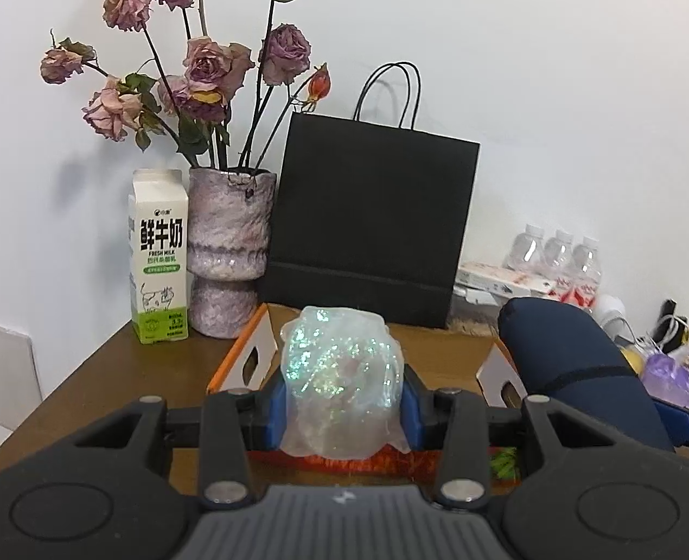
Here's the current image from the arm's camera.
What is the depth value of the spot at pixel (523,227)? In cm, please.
64.7 cm
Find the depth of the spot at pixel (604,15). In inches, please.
20.6 in
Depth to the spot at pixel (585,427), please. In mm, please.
80 mm
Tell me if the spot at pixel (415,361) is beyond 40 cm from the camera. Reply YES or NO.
YES
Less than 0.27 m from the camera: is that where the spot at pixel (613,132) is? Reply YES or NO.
NO
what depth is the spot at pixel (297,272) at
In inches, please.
21.6 in
